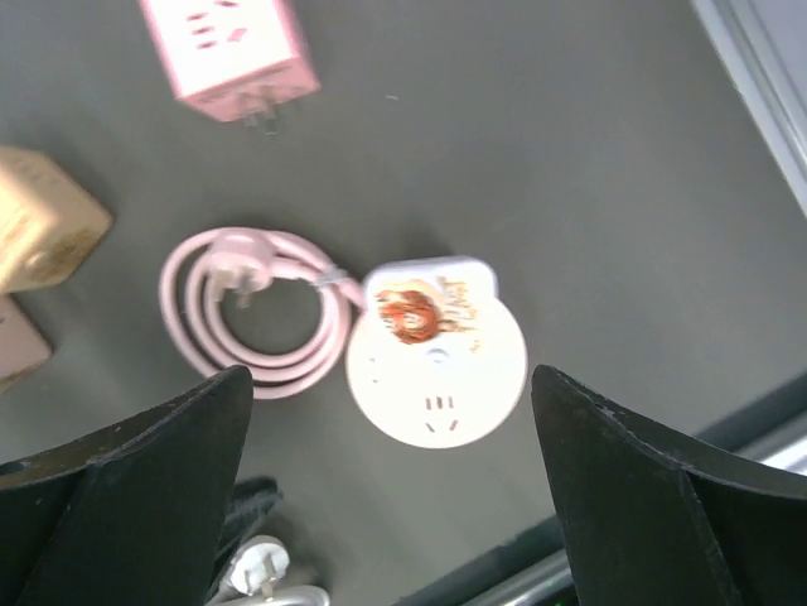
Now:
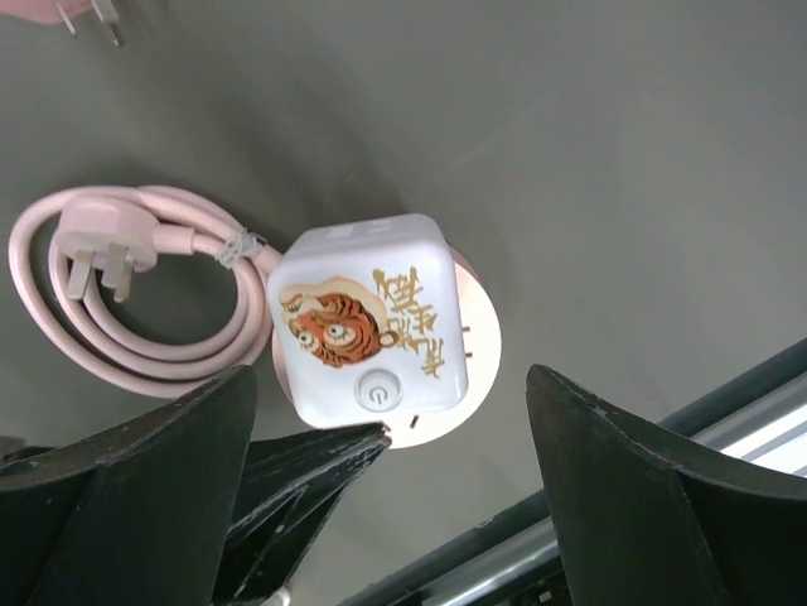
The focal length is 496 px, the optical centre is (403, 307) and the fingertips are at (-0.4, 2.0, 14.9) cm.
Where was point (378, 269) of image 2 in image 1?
[442, 276]
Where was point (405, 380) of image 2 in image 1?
[456, 361]
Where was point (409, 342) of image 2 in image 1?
[459, 328]
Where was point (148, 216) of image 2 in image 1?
[270, 249]
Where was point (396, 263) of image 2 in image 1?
[455, 271]
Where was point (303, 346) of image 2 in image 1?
[387, 327]
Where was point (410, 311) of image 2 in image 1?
[462, 305]
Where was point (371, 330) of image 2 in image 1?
[434, 318]
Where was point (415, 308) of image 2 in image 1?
[465, 304]
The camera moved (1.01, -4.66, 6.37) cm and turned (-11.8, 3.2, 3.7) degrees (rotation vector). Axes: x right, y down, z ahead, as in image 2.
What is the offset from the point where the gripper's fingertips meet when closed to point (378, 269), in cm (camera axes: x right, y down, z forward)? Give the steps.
Match in image 1: (442, 276)
Lens distortion: small
Corrected for the turn = (442, 276) rotated by (11.8, -3.2, -3.7) degrees = (409, 169)
Disparity in y = 169 − 269 = -100 px
Pixels from centre = 169 − 307 = -138 px
Depth = (focal length × move down − pixels from centre × move ahead) / disparity = (496 × (-4.66) − (-138) × 6.37) / (-100) = (-2311.36 − (-879.06)) / (-100) = -1432.3 / (-100) = 14.3 cm
Right of the camera = (x − centre x) × depth / focal length = (378 − 403) × 14.3 / 496 = -0.7 cm
Down from the camera = (y − centre y) × depth / focal length = (269 − 307) × 14.3 / 496 = -1.1 cm
From the fingertips = (right, down, depth) − fingertips = (-0.7, -1.1, 14.3) − (-0.4, 2.0, 14.9) = (-0.3, -3.1, -0.6) cm
If I closed now, would that point be between the fingertips? no
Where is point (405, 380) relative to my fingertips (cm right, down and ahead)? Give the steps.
Match in image 1: (456, 361)
Lens distortion: small
Corrected for the turn = (456, 361) rotated by (11.8, -3.2, -3.7) degrees = (428, 256)
Disparity in y = 256 − 380 = -124 px
Pixels from centre = 256 − 307 = -51 px
Depth = (focal length × move down − pixels from centre × move ahead) / disparity = (496 × (-4.66) − (-51) × 6.37) / (-124) = (-2311.36 − (-324.87)) / (-124) = -1986.49 / (-124) = 16.0 cm
Right of the camera = (x − centre x) × depth / focal length = (405 − 403) × 16.0 / 496 = 0.1 cm
Down from the camera = (y − centre y) × depth / focal length = (380 − 307) × 16.0 / 496 = 2.4 cm
From the fingertips = (right, down, depth) − fingertips = (0.1, 2.4, 16.0) − (-0.4, 2.0, 14.9) = (0.5, 0.4, 1.1) cm
If I closed now, would that point be between the fingertips? maybe
